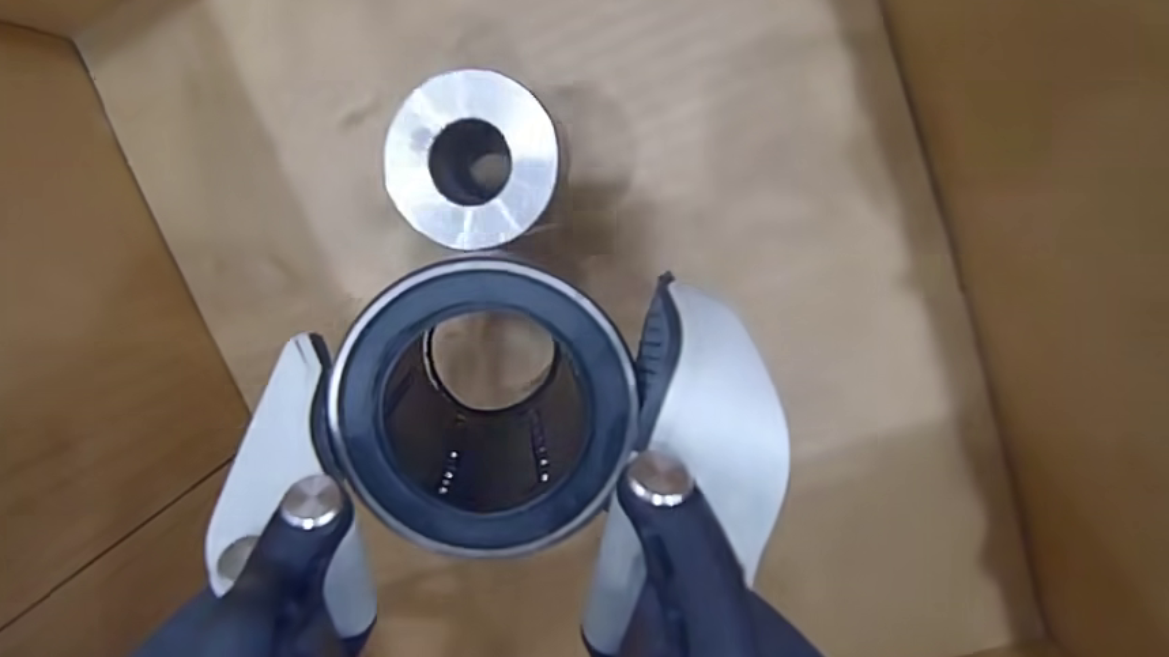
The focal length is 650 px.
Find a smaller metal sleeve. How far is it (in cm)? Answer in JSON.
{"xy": [523, 148], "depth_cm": 13.7}
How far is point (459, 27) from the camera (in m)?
0.180
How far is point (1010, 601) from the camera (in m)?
0.190
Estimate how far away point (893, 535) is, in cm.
19.3
